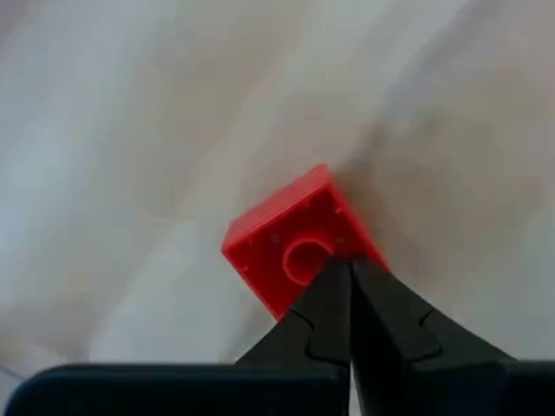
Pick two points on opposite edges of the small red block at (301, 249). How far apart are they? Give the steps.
Actual size ≈ 3.3 cm
Edge pixels: (247, 283), (356, 215)
Size in the image = √((356 − 247)² + (283 − 215)²) = 128 px
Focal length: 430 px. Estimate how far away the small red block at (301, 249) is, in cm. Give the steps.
Distance = focal length × actual size ÷ size in the image = 430 × 3.3 ÷ 128 = 11.1 cm
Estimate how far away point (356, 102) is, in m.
0.115
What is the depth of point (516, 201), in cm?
12.5
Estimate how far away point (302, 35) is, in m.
0.110
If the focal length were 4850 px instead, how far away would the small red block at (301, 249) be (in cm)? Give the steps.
Distance = focal length × actual size ÷ size in the image = 4850 × 3.3 ÷ 128 = 125.0 cm
